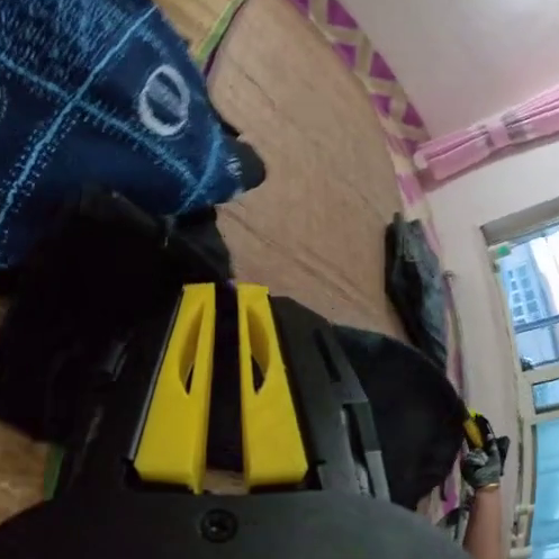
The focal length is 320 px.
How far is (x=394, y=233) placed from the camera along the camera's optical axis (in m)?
0.814

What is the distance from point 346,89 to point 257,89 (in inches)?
34.44

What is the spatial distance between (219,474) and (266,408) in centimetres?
23.4

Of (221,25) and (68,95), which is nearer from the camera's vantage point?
(68,95)

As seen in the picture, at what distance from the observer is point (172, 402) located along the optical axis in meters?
0.073

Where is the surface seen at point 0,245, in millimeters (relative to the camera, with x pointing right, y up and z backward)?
(-138, 18, -119)

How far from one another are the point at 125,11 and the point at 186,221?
0.183 meters

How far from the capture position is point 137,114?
0.577ft

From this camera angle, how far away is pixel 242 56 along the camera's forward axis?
1.751 feet

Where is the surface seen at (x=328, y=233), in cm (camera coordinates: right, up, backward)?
(8.9, 8.2, -56.4)

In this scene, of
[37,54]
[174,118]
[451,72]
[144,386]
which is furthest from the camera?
[451,72]

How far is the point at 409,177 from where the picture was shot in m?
1.666

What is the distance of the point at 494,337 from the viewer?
1346 mm

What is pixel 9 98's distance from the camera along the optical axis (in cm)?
11.5

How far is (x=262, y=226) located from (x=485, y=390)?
1433 millimetres

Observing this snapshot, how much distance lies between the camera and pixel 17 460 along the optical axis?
129mm

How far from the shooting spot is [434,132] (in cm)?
191.7

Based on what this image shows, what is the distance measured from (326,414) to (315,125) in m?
0.754

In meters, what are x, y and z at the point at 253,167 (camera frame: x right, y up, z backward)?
(-0.022, 0.106, -0.288)

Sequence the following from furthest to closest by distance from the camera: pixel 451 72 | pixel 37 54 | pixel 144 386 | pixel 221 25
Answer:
1. pixel 451 72
2. pixel 221 25
3. pixel 37 54
4. pixel 144 386

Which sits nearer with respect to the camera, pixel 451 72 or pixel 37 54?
pixel 37 54

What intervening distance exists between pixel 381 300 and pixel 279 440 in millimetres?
647

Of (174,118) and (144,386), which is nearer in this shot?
(144,386)
